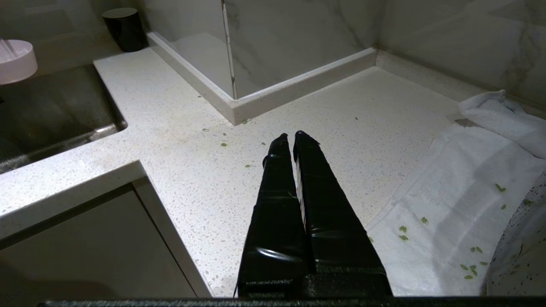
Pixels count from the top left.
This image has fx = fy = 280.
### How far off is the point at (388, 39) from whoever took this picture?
25.9in

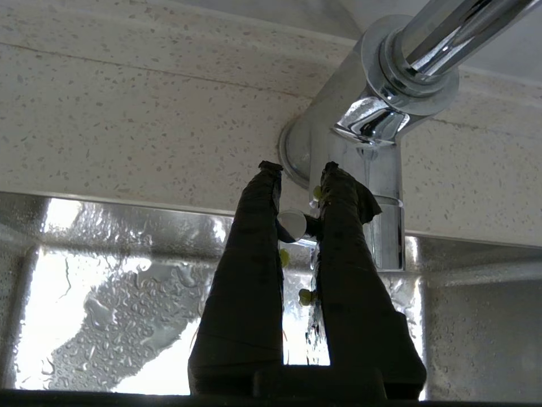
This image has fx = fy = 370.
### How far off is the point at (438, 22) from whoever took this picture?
4.7in

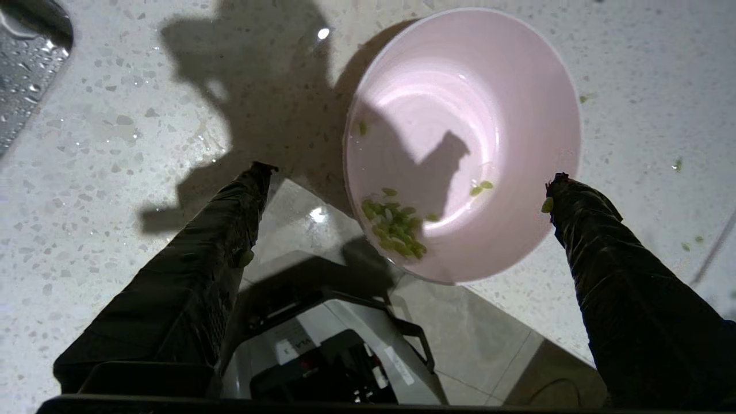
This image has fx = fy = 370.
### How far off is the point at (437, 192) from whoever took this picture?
9.6in

